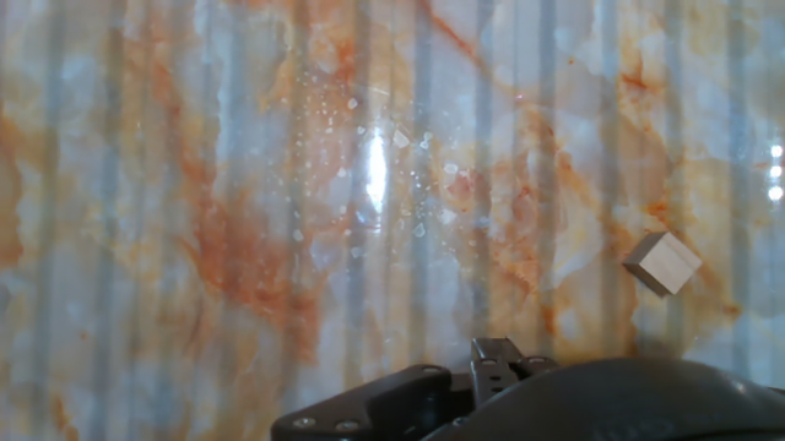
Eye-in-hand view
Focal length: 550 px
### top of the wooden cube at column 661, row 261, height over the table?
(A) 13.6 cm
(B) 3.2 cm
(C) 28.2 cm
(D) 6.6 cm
(B)

